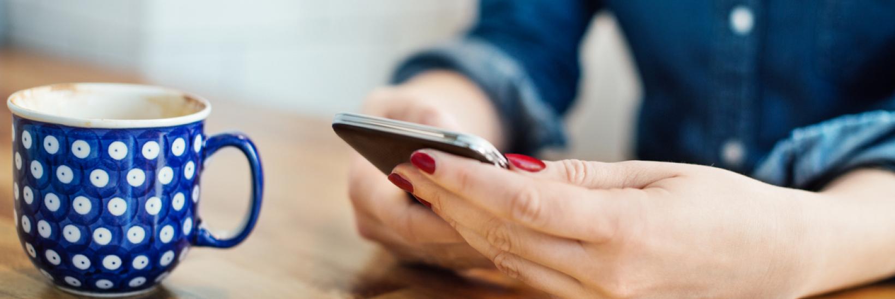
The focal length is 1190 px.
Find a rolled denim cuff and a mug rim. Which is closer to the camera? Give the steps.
Rolled denim cuff: pixel (499, 89), depth ≈ 83.9 cm
Mug rim: pixel (108, 122), depth ≈ 51.7 cm
Comparison: 51.7 < 83.9
Closer: mug rim
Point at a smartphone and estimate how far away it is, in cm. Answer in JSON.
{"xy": [408, 140], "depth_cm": 51.0}
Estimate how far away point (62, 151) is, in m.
0.522
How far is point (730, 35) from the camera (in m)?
0.869
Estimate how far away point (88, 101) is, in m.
0.588
